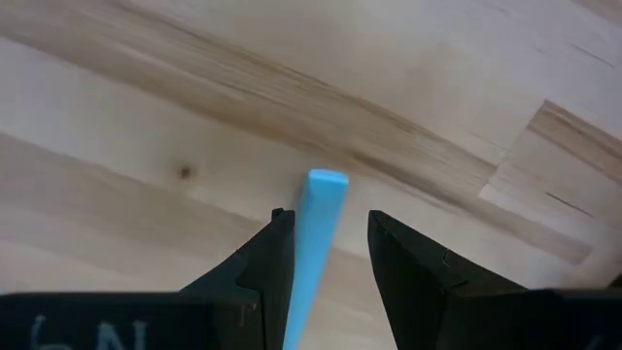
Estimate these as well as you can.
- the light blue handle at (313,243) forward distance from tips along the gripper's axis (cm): 1.2
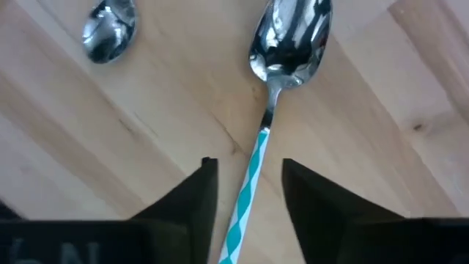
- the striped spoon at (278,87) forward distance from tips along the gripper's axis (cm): 4.7
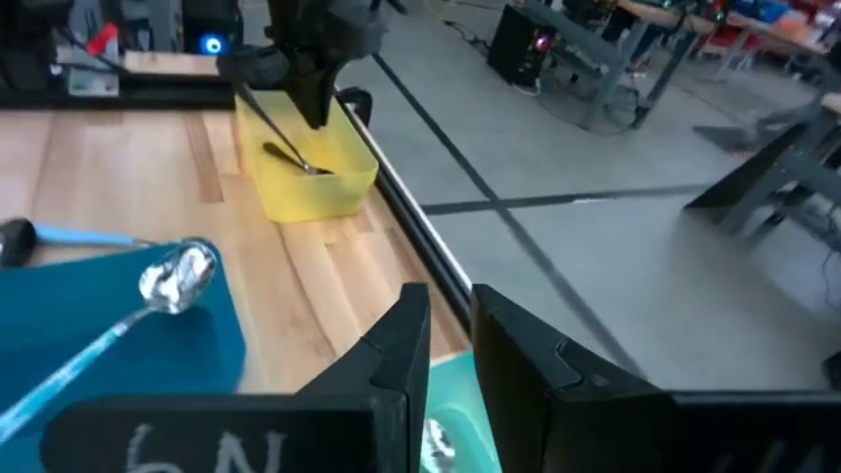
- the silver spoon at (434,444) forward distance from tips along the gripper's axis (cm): 14.5
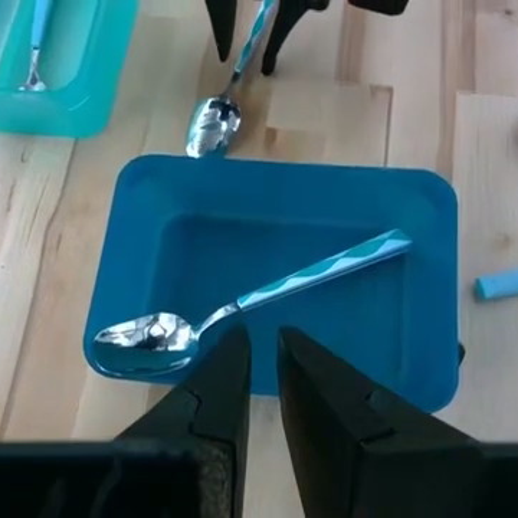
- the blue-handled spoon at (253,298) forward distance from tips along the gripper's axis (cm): 14.6
